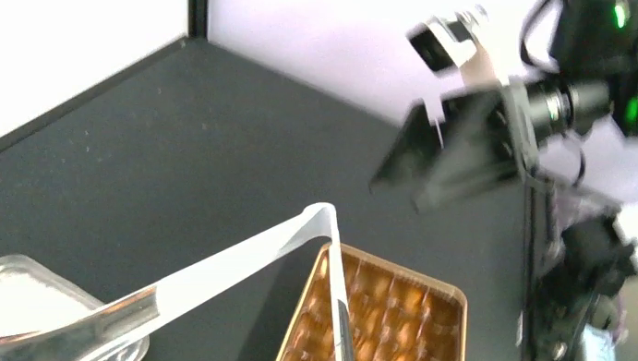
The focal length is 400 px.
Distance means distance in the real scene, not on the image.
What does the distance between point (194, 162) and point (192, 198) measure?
6.8 cm

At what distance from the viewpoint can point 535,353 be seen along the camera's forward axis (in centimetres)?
48.1

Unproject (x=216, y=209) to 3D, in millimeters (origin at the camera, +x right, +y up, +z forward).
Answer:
(-132, -38, 534)

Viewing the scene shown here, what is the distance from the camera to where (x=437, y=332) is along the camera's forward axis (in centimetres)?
44.6

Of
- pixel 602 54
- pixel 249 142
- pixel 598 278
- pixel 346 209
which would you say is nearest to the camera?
pixel 602 54

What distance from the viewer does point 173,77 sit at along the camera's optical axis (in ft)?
2.324

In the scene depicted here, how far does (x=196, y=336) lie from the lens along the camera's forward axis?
0.415m

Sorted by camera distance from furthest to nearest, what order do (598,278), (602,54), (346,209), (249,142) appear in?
(249,142) → (346,209) → (598,278) → (602,54)

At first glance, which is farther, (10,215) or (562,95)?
(10,215)

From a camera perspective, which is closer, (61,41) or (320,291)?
(320,291)

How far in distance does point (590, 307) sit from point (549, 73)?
36.5 centimetres

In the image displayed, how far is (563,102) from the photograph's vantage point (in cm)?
29.6

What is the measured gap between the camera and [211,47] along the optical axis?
2.626 ft

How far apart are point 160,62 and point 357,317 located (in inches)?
21.98

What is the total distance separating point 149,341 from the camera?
39.9 centimetres

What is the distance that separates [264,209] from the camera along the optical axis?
550 millimetres

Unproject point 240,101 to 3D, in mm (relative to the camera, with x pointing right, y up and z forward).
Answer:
(-132, 135, 703)

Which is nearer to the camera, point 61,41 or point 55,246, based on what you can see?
point 55,246

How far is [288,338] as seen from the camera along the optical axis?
38.1 cm

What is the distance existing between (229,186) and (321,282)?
197 millimetres

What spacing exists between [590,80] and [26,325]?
1.751ft

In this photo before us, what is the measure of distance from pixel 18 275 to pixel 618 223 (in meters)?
0.655

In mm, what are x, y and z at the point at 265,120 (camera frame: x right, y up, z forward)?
(-88, 99, 684)
